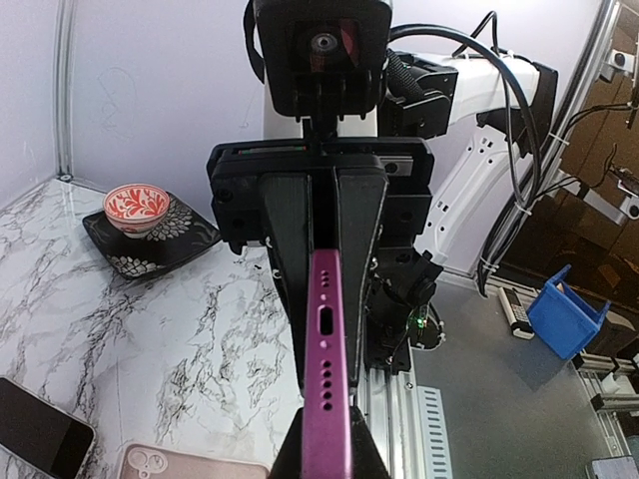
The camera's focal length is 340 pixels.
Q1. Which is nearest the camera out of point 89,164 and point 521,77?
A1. Point 521,77.

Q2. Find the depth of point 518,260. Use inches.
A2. 96.5 inches.

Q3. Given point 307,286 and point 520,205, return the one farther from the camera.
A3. Point 520,205.

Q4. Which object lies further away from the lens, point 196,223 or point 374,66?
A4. Point 196,223.

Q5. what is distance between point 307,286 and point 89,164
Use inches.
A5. 31.4 inches.

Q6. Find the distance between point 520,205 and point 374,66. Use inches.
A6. 24.8 inches.

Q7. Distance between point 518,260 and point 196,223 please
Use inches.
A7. 102.9 inches.

